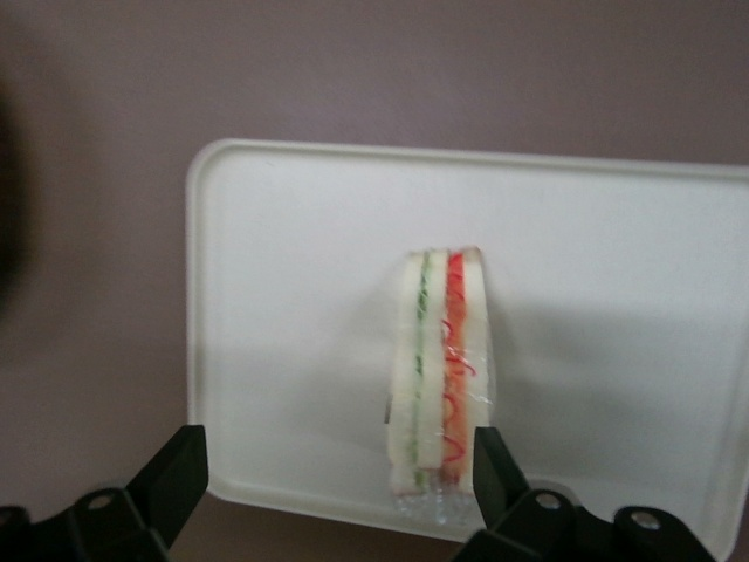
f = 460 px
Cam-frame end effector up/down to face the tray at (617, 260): up
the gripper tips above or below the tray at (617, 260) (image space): below
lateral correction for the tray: right
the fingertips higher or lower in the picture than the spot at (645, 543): higher
